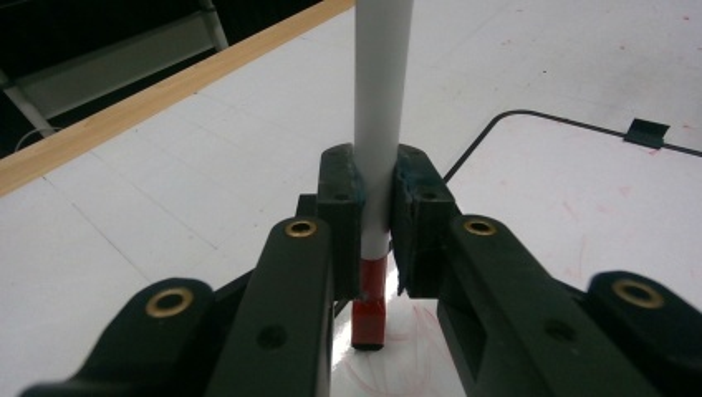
closer one (the spot at [537, 161], the spot at [419, 196]): The spot at [419, 196].
estimated depth of the white marker seen at [379, 124]: 0.089 meters.
the spot at [365, 27] distance from lens: 0.076 meters.
farther object (the spot at [389, 106] | the spot at [509, 123]): The spot at [509, 123].
the spot at [620, 176] z distance from camera: 0.173 meters.
the spot at [393, 157] depth: 0.097 meters.
